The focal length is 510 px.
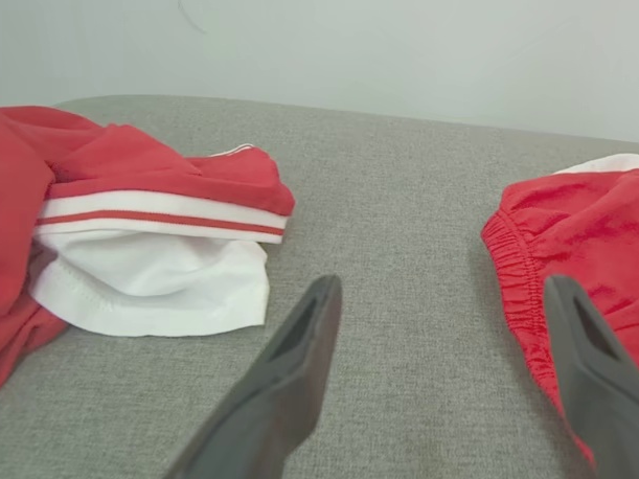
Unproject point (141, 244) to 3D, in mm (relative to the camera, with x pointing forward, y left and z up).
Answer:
(237, 73, -2)

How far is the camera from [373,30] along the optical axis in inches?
21.15

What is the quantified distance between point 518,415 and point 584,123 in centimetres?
47.4

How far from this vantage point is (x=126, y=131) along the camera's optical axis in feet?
0.875

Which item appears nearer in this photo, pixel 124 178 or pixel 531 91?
pixel 124 178

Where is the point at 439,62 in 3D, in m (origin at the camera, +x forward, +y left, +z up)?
(0.543, -0.128, 0.192)

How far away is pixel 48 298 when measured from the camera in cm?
23.2

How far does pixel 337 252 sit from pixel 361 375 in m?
0.075

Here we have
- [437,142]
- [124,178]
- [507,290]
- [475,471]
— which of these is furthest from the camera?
[437,142]

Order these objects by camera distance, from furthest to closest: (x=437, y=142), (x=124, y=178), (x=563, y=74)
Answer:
(x=563, y=74) → (x=437, y=142) → (x=124, y=178)

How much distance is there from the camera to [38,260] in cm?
23.8

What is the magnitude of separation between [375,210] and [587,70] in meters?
0.382

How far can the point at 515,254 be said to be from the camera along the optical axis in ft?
0.711

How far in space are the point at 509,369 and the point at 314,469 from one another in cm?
8.7

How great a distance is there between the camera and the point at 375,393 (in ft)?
0.666

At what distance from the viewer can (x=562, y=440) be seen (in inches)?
7.16

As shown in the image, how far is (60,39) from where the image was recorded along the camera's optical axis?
60.2cm

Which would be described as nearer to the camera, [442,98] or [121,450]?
[121,450]

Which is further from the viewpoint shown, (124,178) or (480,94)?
(480,94)

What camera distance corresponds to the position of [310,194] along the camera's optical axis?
31.0 centimetres

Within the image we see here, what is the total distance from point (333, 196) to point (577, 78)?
381 millimetres

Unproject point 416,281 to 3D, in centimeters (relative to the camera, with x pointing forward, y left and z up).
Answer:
(24.6, -4.7, -2.1)

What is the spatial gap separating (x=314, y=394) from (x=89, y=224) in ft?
0.564
